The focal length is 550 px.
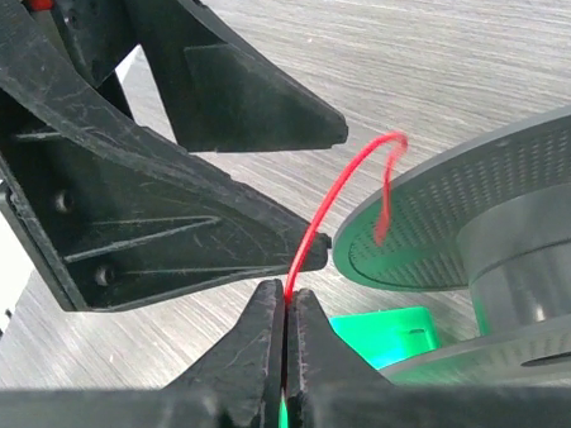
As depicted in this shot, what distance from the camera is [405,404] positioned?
34 millimetres

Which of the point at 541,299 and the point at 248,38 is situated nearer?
the point at 541,299

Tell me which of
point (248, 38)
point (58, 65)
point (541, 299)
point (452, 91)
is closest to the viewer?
point (58, 65)

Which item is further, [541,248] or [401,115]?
[401,115]

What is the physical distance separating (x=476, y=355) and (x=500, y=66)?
11.22 inches

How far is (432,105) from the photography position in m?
0.42

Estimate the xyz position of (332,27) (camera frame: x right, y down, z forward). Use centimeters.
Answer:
(4.3, -17.2, 50.9)

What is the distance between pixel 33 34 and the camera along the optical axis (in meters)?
0.14

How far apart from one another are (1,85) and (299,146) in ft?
0.41

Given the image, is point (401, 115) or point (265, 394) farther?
point (401, 115)

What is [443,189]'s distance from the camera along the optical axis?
0.670ft

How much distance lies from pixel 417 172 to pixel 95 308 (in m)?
0.12

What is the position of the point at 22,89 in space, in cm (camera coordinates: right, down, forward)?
(-6.3, -3.0, 13.3)

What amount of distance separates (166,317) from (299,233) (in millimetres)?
403

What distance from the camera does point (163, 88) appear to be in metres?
0.23

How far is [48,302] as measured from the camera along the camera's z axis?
0.68 meters

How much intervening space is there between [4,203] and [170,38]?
98 mm

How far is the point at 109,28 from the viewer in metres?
0.20

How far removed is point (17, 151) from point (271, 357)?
97 millimetres

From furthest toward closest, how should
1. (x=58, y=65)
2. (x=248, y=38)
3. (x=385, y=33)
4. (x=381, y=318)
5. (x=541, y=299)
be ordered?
(x=248, y=38) > (x=385, y=33) > (x=381, y=318) > (x=541, y=299) > (x=58, y=65)

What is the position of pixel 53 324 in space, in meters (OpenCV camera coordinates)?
(-0.279, 0.134, 0.660)

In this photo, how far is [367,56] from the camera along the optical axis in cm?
47.4

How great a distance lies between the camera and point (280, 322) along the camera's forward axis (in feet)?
0.37
